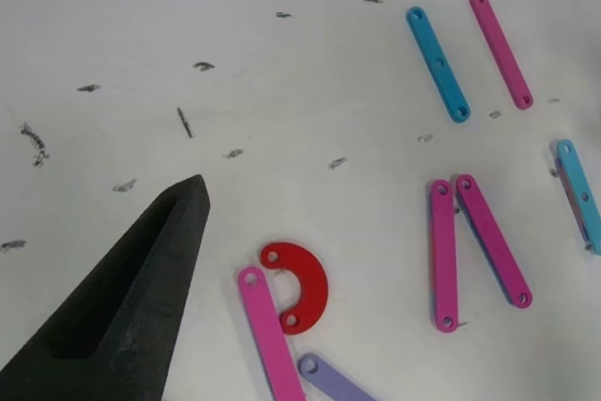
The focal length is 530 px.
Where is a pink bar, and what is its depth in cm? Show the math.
Location: (440, 194)
Endpoints: (440, 179), (446, 332)
Size in the image = √((446 − 440)² + (332 − 179)²) = 153 px
True size ≈ 13.0 cm
Depth = focal length × true size ÷ size in the image = 530 × 13.0 ÷ 153 = 45.0 cm
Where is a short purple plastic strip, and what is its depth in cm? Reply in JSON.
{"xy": [320, 373], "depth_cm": 39.7}
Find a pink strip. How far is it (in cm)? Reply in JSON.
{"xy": [258, 301], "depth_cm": 38.7}
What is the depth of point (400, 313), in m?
0.44
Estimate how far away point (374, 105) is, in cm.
47.2
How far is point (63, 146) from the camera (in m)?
0.38
